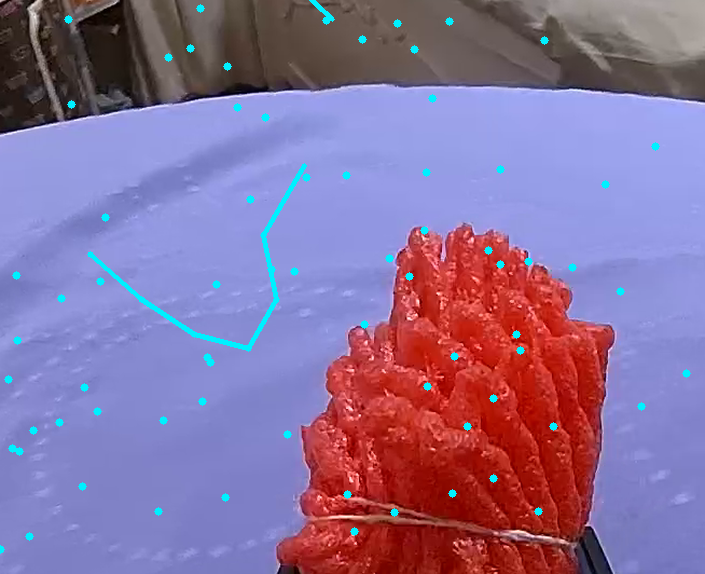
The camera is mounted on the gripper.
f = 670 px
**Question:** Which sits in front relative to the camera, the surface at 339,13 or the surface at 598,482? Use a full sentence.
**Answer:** Of the two, the surface at 339,13 and the surface at 598,482, the one nearest the camera is the surface at 598,482.

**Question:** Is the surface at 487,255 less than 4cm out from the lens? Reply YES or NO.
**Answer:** NO

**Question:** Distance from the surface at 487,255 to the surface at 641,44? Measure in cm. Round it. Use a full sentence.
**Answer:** From the surface at 641,44 to the surface at 487,255 it is 36cm.

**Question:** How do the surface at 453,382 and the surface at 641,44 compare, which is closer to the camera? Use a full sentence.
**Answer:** Of the surface at 453,382 and the surface at 641,44, the one in front from the camera's view is the surface at 453,382.

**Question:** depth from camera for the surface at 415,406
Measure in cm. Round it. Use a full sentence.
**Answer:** From the lens, the surface at 415,406 is about 9cm away.

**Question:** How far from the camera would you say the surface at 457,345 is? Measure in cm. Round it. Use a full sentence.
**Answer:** Seen from the camera, the surface at 457,345 lies at a depth of 10cm.

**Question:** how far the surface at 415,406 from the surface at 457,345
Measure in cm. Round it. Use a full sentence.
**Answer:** The actual distance between the surface at 415,406 and the surface at 457,345 is close to 1cm.

